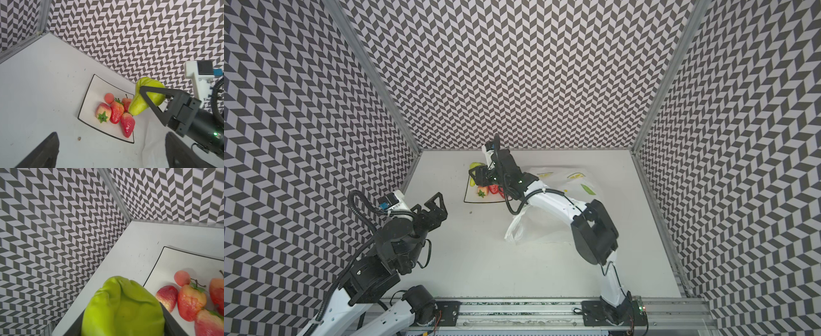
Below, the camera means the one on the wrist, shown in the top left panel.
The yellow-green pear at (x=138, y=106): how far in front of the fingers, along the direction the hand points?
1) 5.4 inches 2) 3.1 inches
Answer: 1)
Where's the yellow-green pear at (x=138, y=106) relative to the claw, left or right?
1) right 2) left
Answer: 1)
